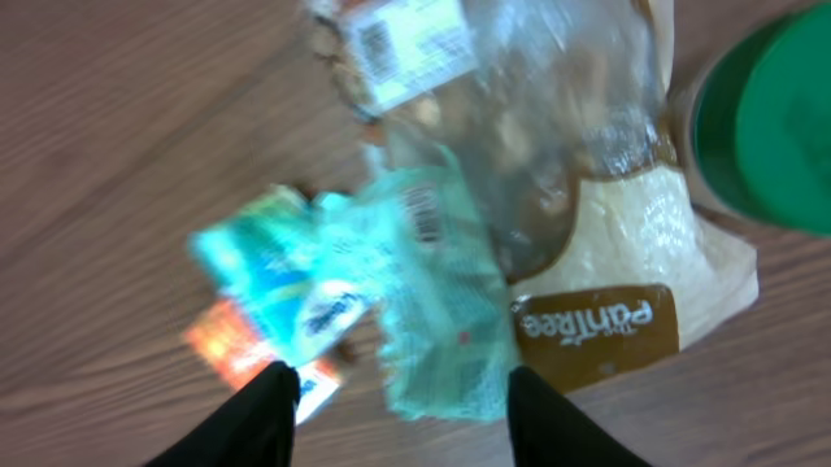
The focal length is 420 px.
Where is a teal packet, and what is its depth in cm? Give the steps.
Position in the image: (405, 241)
Endpoints: (375, 183), (466, 419)
Span in the image = √((466 − 375)² + (419 − 183)²) = 253 px
True span ≈ 11.0 cm
Depth = focal length × true span / span in the image = 420 × 11.0 / 253 = 18.3 cm
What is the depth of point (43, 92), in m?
0.236
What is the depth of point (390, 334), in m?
0.206
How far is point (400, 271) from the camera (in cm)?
18.7
